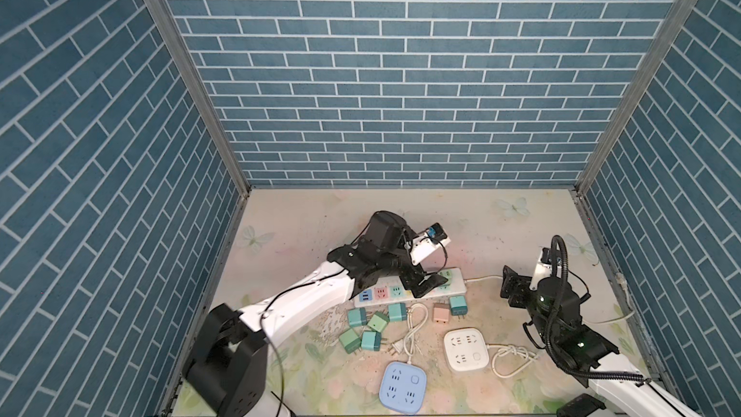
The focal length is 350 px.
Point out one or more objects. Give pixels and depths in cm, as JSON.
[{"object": "white square power socket", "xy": [466, 348], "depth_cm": 85.7}, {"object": "blue square power socket", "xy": [402, 388], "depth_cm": 79.6}]
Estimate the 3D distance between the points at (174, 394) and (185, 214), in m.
0.438
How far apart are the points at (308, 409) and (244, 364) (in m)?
0.447
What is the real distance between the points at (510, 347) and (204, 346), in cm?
67.7
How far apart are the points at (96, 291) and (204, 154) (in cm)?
49.6
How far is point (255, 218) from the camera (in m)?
1.163
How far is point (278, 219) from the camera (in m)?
1.151
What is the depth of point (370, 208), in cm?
119.0
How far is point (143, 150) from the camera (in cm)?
78.1
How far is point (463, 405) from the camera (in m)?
0.800
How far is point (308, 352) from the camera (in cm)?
87.8
